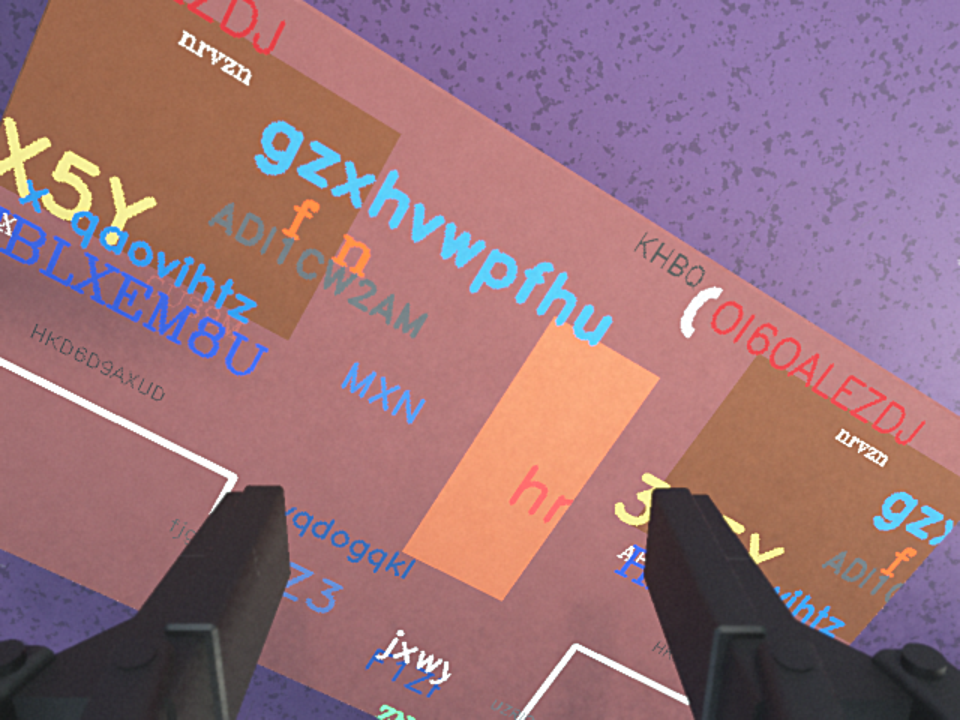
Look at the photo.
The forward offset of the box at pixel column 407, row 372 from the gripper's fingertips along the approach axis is 0.04 m.
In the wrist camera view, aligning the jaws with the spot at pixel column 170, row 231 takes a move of 0.06 m left and 0.04 m up.
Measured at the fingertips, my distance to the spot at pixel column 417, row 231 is 0.06 m.
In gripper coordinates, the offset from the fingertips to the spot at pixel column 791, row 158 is 0.09 m right, 0.05 m up and 0.11 m forward.
